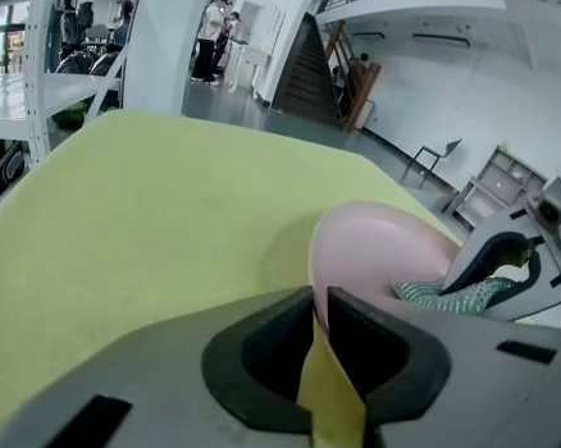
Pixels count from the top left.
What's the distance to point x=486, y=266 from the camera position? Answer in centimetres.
Approx. 12.3cm.
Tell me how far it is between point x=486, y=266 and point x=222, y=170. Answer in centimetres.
Approx. 31.7cm.
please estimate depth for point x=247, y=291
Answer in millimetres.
Approx. 145mm.
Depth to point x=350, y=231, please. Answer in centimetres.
Approx. 19.1cm.
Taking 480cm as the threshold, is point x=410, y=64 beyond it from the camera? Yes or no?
No.
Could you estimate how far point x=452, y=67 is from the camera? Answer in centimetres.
Approx. 177.8cm.
